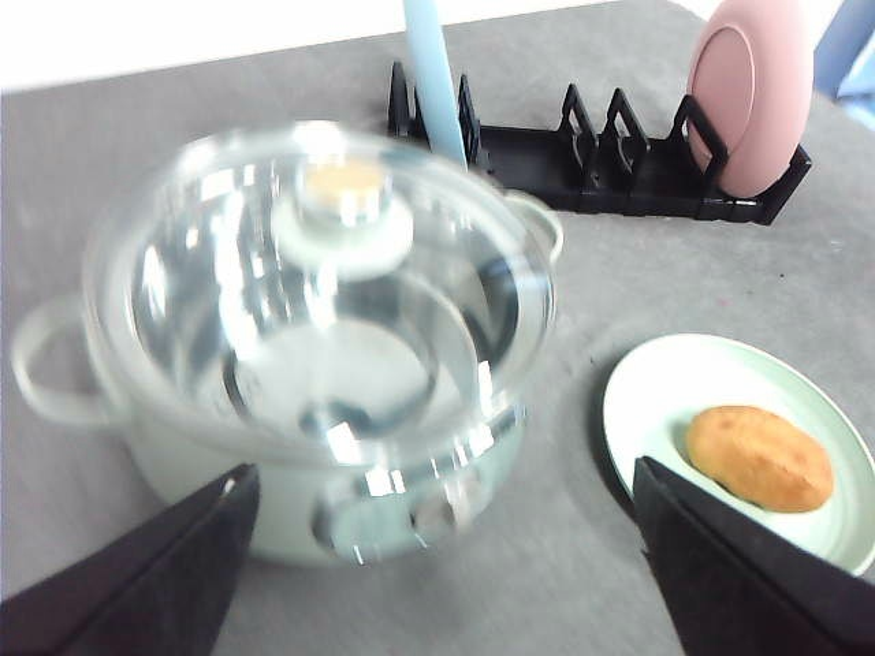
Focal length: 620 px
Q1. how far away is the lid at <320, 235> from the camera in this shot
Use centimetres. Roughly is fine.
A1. 30 centimetres

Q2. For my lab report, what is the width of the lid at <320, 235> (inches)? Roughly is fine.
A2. 9 inches

